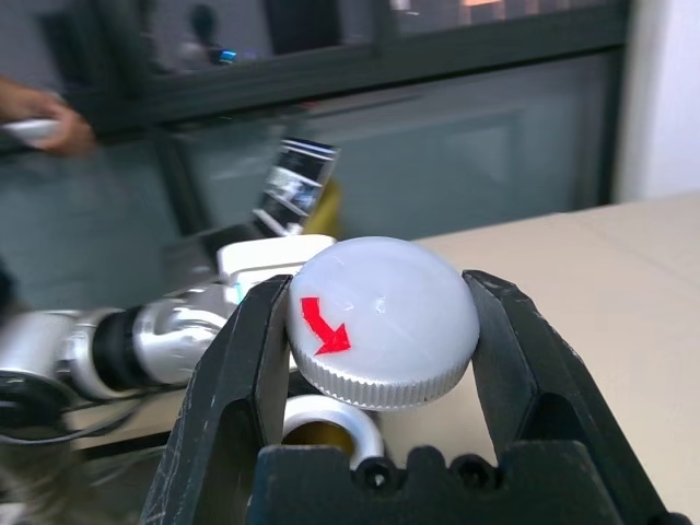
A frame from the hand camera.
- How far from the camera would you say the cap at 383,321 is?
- Roughly 0.104 meters
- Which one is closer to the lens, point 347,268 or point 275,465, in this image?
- Point 275,465
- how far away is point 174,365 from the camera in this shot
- Roughly 0.265 meters
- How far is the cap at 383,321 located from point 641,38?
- Roughly 1.681 meters
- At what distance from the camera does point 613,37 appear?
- Roughly 1.320 meters
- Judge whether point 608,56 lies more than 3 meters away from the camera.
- No
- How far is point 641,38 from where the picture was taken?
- Roughly 1.317 meters
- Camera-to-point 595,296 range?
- Roughly 0.529 meters
